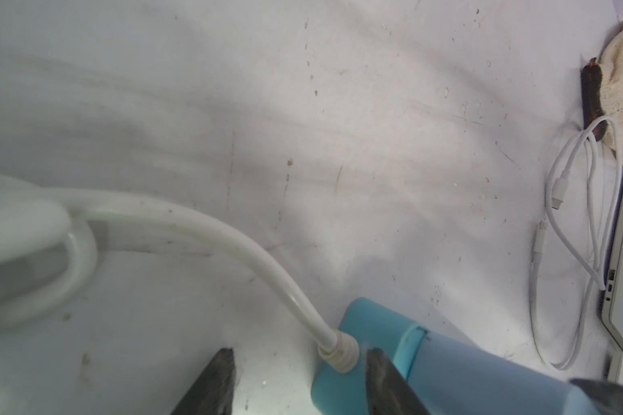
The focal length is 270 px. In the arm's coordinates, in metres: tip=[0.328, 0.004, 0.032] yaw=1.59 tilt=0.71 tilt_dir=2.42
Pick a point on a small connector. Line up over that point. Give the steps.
Small connector: pixel (559, 186)
Where the gripper would land: (284, 346)
Gap right in the picture ~ 0.256 m
Gap up in the picture ~ 0.073 m
Picture right, in the arm's axes = (cos(yaw), sin(yaw)) = (cos(1.59), sin(1.59)) = (-0.019, 1.000)
Picture up, in the arm's axes = (-sin(yaw), cos(yaw)) = (-1.000, -0.019)
Move = gap right * picture right + gap up * picture up = 0.256 * (-0.019, 1.000) + 0.073 * (-1.000, -0.019) = (-0.078, 0.255) m
Goal = tip + move = (0.328, 0.004) + (-0.078, 0.255) = (0.250, 0.259) m
Distance to move = sqrt((-0.078)**2 + 0.255**2) = 0.267 m
Lined up before moving (within 0.02 m)? 0.267 >= 0.02, so no
